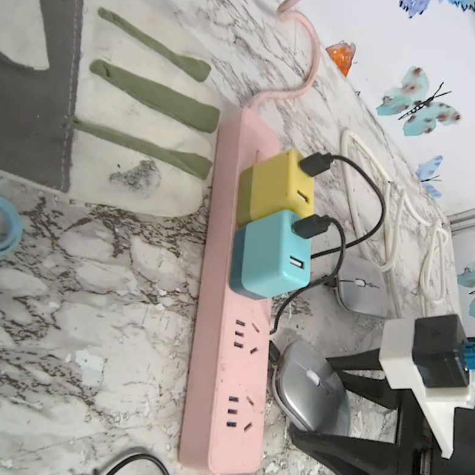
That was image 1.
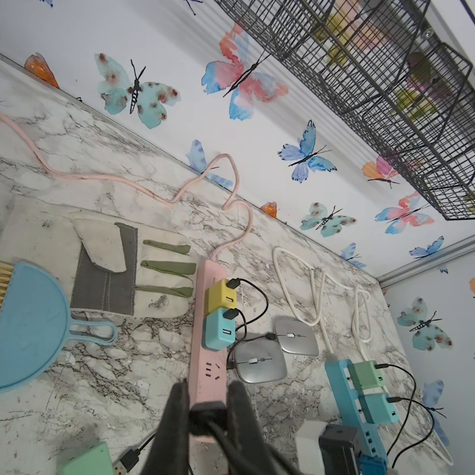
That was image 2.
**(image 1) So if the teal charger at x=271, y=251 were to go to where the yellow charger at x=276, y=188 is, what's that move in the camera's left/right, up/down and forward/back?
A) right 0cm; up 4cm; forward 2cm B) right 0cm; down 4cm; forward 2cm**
A

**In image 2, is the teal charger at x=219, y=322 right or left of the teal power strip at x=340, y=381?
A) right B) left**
B

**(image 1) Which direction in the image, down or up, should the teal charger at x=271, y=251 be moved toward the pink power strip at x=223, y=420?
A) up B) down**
B

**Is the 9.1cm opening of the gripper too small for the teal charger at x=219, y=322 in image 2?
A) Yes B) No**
B

